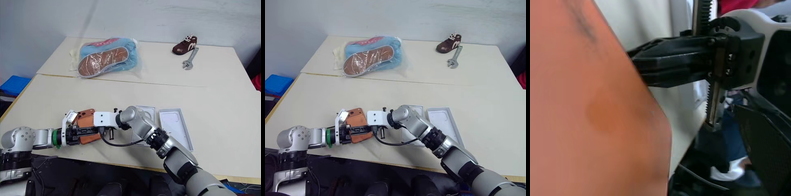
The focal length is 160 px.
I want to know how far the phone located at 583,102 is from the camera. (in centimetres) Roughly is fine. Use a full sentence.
The distance between the camera and the phone located at 583,102 comes out to 8 centimetres.

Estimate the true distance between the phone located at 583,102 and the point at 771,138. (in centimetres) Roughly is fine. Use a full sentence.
The direct distance between the phone located at 583,102 and the point at 771,138 works out to 8 centimetres.

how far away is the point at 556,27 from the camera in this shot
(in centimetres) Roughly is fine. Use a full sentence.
The distance between the lens and the point at 556,27 is 7 centimetres.

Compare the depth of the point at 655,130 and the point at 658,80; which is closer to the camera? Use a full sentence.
For the point at 655,130 versus the point at 658,80, closer to the camera is the point at 658,80.

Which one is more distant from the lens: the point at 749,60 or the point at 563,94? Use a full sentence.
Of the pair the point at 749,60 and the point at 563,94, the one farther out is the point at 749,60.

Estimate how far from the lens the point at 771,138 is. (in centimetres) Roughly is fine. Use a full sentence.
The point at 771,138 lies at roughly 7 centimetres from the camera.

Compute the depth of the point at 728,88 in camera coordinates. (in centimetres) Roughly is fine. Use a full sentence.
The image puts the point at 728,88 at a depth of 11 centimetres.

